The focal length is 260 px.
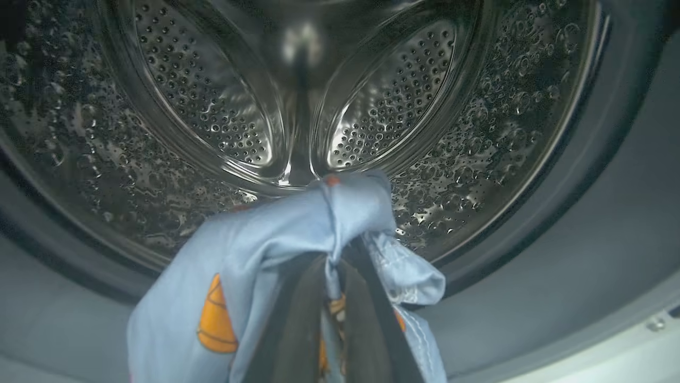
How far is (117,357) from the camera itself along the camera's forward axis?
16.6 cm

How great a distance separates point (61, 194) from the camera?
0.582 ft

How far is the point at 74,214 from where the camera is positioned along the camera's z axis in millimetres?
184

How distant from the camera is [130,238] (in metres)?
0.218

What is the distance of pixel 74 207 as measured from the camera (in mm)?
187

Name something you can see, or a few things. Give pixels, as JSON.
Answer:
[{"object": "clothes", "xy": [276, 239]}, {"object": "steel drum", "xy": [222, 106]}]
